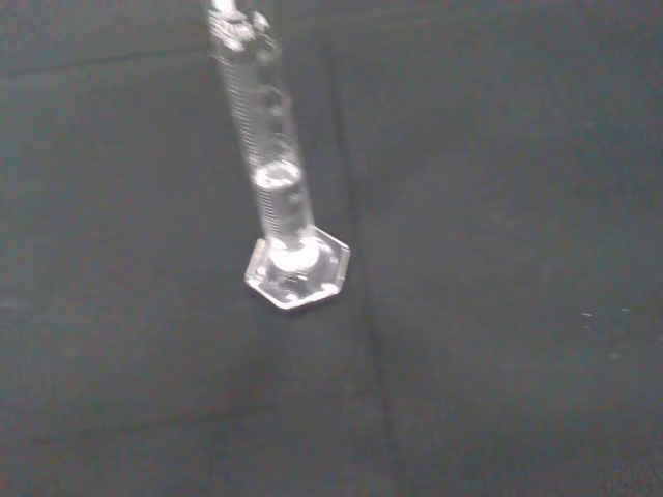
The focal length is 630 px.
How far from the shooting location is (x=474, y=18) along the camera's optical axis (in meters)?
0.54

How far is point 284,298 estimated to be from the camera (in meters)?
0.37

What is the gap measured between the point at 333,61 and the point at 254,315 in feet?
0.82

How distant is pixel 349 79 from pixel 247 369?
261 mm

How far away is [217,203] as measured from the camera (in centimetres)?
42.8

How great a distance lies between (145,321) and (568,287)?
9.57 inches

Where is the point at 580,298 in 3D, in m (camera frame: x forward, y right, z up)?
(0.352, 0.136, -0.027)

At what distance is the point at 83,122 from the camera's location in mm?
498

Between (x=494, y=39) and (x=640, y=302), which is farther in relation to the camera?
(x=494, y=39)

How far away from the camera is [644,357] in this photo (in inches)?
12.87

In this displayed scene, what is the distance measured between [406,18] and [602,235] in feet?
0.90

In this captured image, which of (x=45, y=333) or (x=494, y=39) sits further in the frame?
(x=494, y=39)

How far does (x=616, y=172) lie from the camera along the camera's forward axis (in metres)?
0.41

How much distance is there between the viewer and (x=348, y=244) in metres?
0.39

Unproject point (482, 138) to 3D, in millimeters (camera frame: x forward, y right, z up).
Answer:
(443, 103, 78)

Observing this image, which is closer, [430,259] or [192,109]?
[430,259]

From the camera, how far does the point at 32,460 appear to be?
0.32m

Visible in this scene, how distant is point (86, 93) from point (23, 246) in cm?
16.4

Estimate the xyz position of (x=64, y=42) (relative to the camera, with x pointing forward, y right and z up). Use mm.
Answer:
(577, -243, 187)

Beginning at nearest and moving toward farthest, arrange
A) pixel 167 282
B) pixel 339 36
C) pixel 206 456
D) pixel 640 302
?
pixel 206 456 → pixel 640 302 → pixel 167 282 → pixel 339 36

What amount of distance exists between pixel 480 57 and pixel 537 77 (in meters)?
0.05

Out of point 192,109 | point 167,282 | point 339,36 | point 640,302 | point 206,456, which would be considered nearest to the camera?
point 206,456

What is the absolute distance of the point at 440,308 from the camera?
0.36 metres
